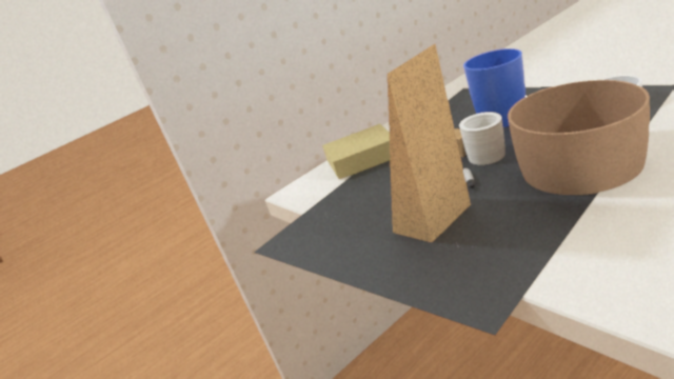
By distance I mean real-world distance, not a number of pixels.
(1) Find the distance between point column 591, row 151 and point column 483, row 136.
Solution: 0.149 m.
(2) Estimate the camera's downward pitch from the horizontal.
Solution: 26°.
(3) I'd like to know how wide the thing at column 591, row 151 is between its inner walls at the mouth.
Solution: 0.133 m.
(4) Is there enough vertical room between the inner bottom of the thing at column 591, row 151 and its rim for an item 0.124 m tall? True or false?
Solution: False.
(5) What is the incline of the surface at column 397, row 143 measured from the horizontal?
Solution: 90°.
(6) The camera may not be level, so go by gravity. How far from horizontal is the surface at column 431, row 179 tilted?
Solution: 90°.
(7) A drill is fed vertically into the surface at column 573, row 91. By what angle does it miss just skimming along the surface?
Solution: 1°.
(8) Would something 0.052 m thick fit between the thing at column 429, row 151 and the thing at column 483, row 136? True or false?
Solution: True.
